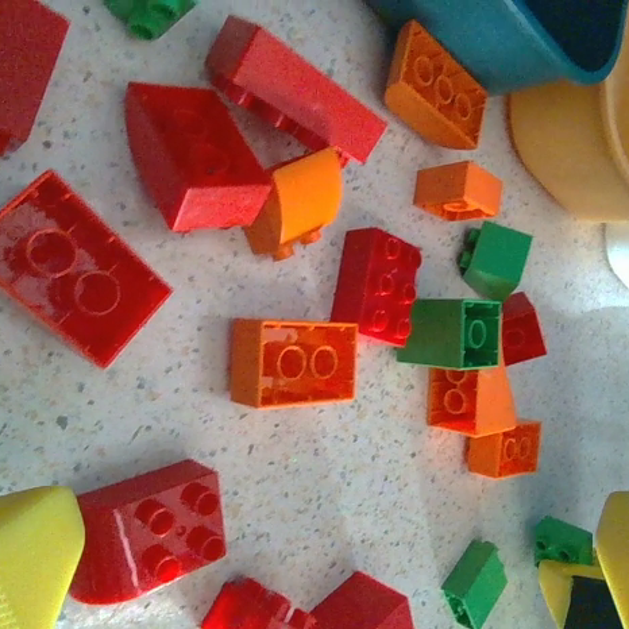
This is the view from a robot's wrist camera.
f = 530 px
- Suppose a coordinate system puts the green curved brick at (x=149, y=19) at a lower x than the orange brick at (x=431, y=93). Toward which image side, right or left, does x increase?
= right
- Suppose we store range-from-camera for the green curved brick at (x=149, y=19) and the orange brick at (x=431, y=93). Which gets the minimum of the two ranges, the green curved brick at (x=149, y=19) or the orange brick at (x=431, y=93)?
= the green curved brick
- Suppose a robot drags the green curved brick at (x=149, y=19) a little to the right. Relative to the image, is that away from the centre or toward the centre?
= toward the centre
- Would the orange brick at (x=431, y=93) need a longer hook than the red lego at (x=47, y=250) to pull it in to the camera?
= yes
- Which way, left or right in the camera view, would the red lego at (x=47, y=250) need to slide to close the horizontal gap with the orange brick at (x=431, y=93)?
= right
